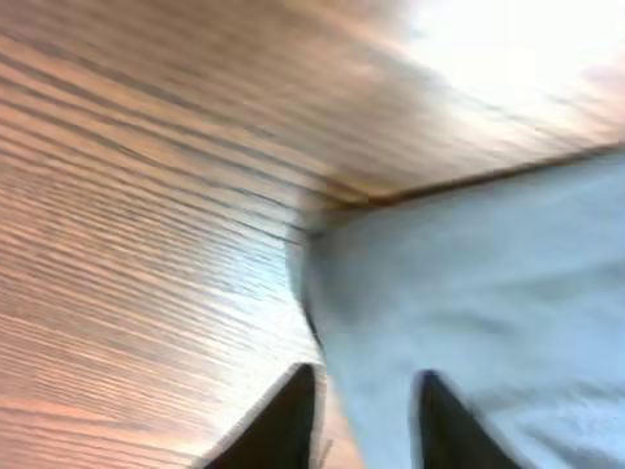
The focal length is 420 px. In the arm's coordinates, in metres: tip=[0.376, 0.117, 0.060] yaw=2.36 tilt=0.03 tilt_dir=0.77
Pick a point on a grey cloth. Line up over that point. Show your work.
Grey cloth: pixel (564, 272)
Spot straight below the gripper: (368, 242)
Offset right in the image ≈ 0.074 m
Offset up in the image ≈ -0.012 m
Image right, in the arm's axes = (cos(yaw), sin(yaw)) = (cos(2.36), sin(2.36)) = (-0.710, 0.704)
Image up, in the arm's axes = (-sin(yaw), cos(yaw)) = (-0.704, -0.710)
Move = offset right × image right + offset up × image up = 0.074 × (-0.710, 0.704) + (-0.012) × (-0.704, -0.710) = (-0.044, 0.061) m
Goal = tip + move = (0.376, 0.117) + (-0.044, 0.061) = (0.332, 0.178) m
Length of the move = √((-0.044)² + 0.061²) = 0.075 m
Lined up already (within 0.02 m)? 0.075 ≥ 0.02, so no
